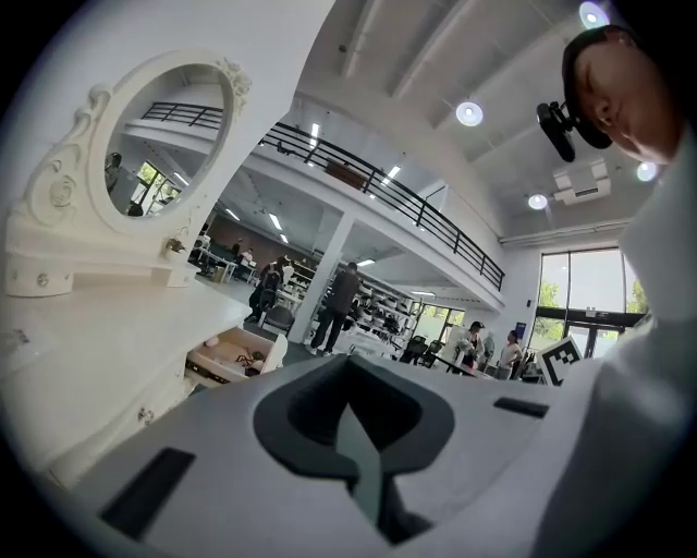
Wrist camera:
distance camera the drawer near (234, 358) In this image, the depth of the drawer near (234, 358) is roughly 0.51 m.
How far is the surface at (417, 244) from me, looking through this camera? The surface at (417, 244) sits 3.05 m from the camera.
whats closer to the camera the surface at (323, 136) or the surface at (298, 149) Of the surface at (298, 149) and the surface at (323, 136), the one nearer the lens is the surface at (298, 149).
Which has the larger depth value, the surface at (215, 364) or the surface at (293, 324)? Seen from the camera, of the surface at (215, 364) and the surface at (293, 324) the further one is the surface at (293, 324).
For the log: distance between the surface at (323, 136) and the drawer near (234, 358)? Measured point to point, the surface at (323, 136) and the drawer near (234, 358) are 5.53 m apart.
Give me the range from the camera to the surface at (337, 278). The distance between the lens and the surface at (337, 278) is 2.44 m.
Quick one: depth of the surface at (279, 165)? The depth of the surface at (279, 165) is 2.36 m.
